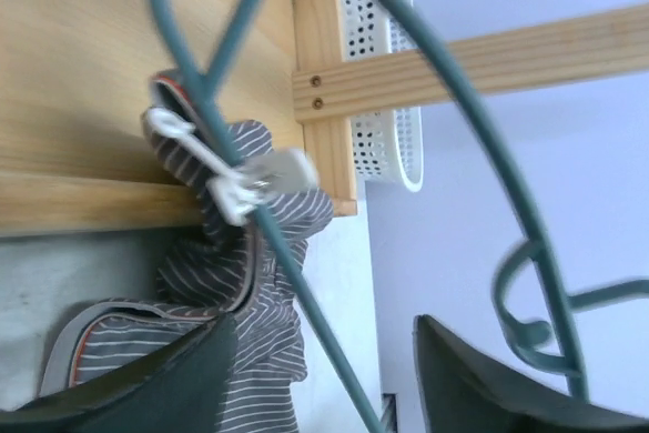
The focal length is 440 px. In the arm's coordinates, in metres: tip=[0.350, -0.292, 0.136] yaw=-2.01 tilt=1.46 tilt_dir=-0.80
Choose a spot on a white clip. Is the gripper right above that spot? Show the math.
White clip: at (270, 174)
Going straight down, the gripper lands at: (66, 333)
Offset right in the image: about -0.020 m, ignoring height (the point only appears right of the landing spot because of the viewpoint)
Offset up in the image: about 0.047 m
Image right, in the arm's axes = (cos(yaw), sin(yaw)) = (cos(-2.01), sin(-2.01)) = (-0.425, -0.905)
Image up, in the arm's axes = (-sin(yaw), cos(yaw)) = (0.905, -0.425)
Move = offset right * image right + offset up * image up = -0.020 * (-0.425, -0.905) + 0.047 * (0.905, -0.425) = (0.051, -0.002) m
New position = tip + move = (0.350, -0.292) + (0.051, -0.002) = (0.401, -0.294) m
Length of the move = sqrt(0.051^2 + (-0.002)^2) = 0.051 m
Lined up (within 0.02 m)? 0.051 >= 0.02, so no
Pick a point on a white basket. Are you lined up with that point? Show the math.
White basket: at (385, 136)
Going straight down, the gripper lands at: (66, 333)
Offset right in the image: about 0.279 m
Offset up in the image: about 0.267 m
Image right, in the arm's axes = (cos(yaw), sin(yaw)) = (cos(-2.01), sin(-2.01)) = (-0.425, -0.905)
Image up, in the arm's axes = (-sin(yaw), cos(yaw)) = (0.905, -0.425)
Move = offset right * image right + offset up * image up = 0.279 * (-0.425, -0.905) + 0.267 * (0.905, -0.425) = (0.123, -0.366) m
New position = tip + move = (0.350, -0.292) + (0.123, -0.366) = (0.473, -0.658) m
Length of the move = sqrt(0.123^2 + (-0.366)^2) = 0.386 m
Lined up (within 0.02 m)? 0.386 >= 0.02, so no
